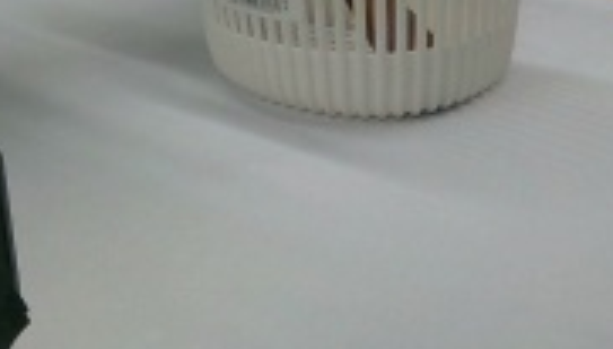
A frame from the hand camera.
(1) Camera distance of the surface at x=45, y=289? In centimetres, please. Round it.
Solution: 23 centimetres.
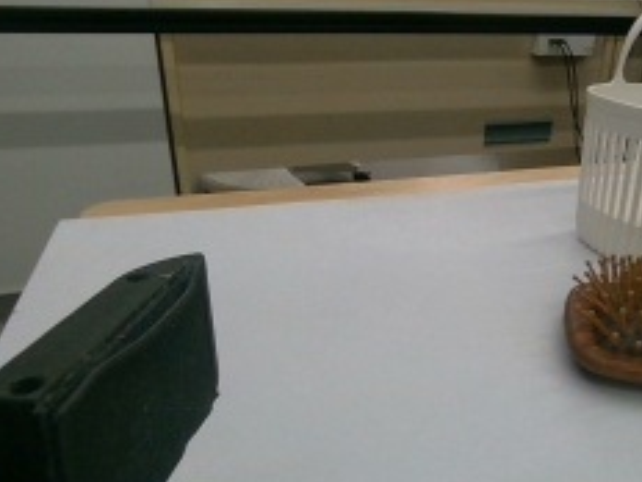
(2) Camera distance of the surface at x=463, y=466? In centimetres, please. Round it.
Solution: 22 centimetres.
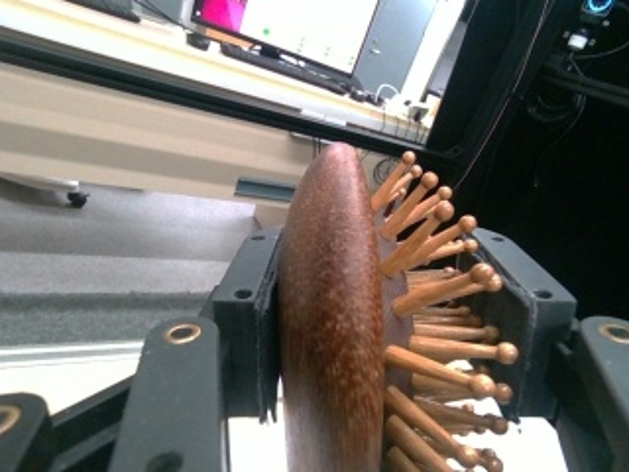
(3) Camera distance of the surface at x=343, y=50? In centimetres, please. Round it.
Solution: 160 centimetres.
